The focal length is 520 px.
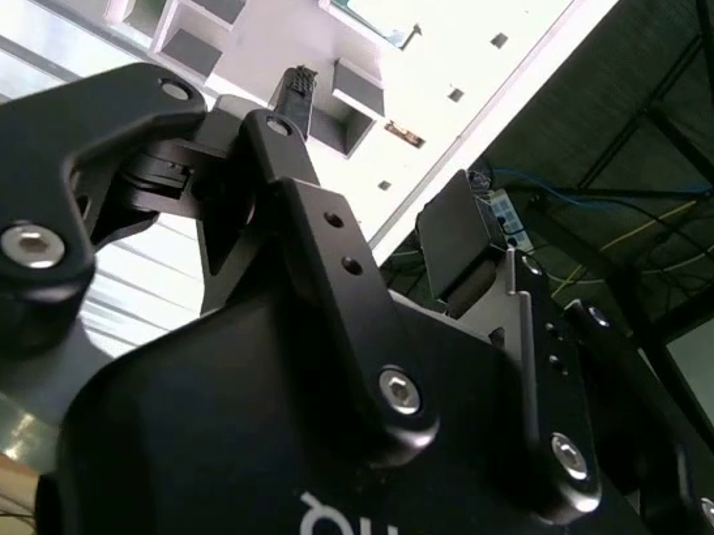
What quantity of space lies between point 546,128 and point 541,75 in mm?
958

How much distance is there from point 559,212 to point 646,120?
0.292m

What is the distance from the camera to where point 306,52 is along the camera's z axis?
0.304 m

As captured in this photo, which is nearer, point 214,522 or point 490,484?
point 214,522

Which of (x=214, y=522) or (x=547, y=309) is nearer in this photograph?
(x=214, y=522)

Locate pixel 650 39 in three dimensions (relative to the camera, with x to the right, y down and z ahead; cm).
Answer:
(60.1, -46.6, 106.7)

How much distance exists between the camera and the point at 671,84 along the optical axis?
1.127 m

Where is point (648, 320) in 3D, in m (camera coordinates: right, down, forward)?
(0.774, 0.141, 1.396)

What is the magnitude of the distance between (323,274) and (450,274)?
7.1cm

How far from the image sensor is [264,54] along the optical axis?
1.001 feet

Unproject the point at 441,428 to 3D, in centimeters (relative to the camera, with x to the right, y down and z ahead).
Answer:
(1.3, 2.4, 7.9)

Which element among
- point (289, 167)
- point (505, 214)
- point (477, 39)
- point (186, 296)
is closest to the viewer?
point (289, 167)

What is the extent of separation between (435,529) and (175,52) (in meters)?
0.279

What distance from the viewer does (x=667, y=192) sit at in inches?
40.95

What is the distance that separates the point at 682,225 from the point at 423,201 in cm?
130.0

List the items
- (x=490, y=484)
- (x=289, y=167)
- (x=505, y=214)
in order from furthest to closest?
(x=505, y=214) > (x=289, y=167) > (x=490, y=484)

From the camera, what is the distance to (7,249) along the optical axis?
59 millimetres

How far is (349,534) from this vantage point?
0.198ft

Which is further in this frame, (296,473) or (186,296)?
(186,296)

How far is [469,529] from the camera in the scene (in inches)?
2.72

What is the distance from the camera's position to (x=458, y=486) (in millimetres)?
73

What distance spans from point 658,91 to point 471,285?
1.246 meters

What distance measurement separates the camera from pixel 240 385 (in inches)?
2.67
